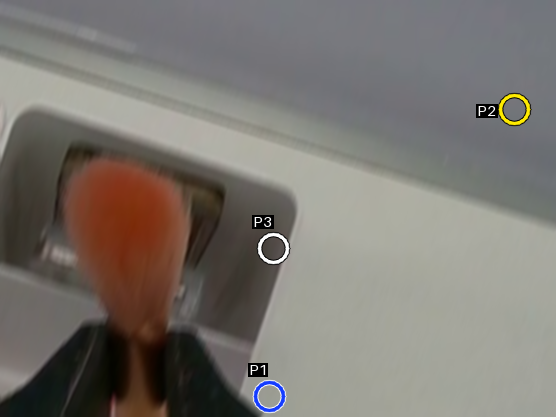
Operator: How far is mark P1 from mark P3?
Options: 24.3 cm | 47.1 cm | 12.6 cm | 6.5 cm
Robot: 12.6 cm
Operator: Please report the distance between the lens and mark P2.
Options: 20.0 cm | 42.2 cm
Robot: 42.2 cm
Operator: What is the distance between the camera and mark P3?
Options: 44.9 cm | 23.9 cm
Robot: 23.9 cm
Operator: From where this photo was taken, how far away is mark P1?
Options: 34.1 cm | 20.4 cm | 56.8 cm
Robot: 34.1 cm
